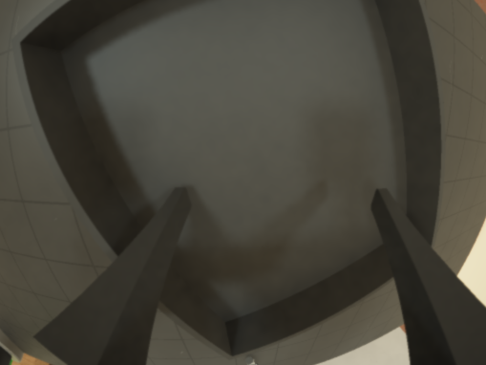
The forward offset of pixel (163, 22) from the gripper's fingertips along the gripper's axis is 2.2 cm.
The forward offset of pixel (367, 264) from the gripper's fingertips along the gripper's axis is 1.2 cm.
